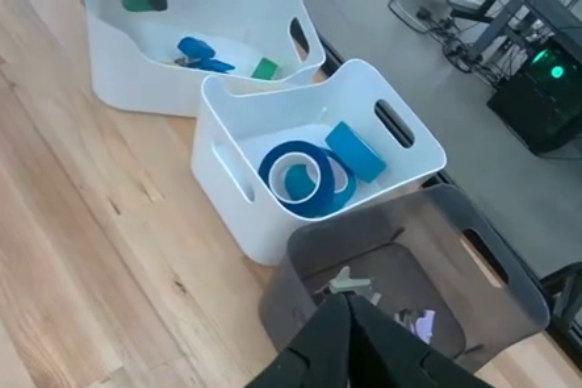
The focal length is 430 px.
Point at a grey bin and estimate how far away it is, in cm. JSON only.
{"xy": [418, 242], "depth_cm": 40.9}
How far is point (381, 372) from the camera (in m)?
0.071
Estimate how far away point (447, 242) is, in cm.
38.9
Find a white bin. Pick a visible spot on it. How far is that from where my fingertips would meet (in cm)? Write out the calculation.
Where the fingertips would meet: at (348, 312), depth ~ 10.9 cm
White bin: at (141, 84), depth ~ 34.3 cm
Ahead = object depth - fingertip depth = 34.3 - 10.9 = 23.4 cm
Right of the fingertips ~ -14.3 cm
Down from the fingertips ~ -14.3 cm
Total distance = sqrt(ahead**2 + right**2 + down**2) = sqrt(23.4**2 + (-14.3)**2 + (-14.3)**2) = 30.9 cm
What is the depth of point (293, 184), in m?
0.383
